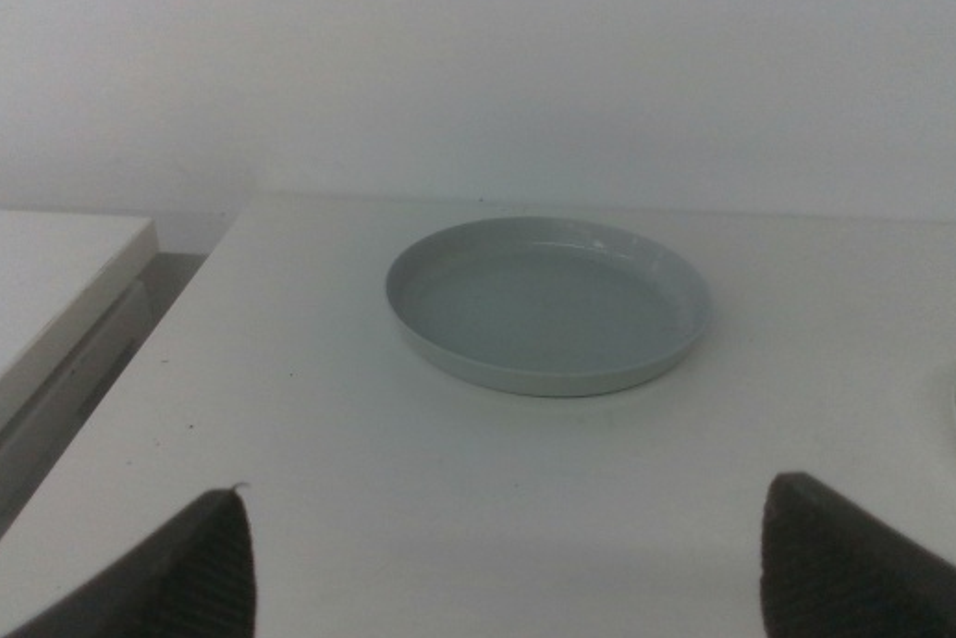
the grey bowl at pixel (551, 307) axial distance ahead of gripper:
0.353 m
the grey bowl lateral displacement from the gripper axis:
0.038 m right
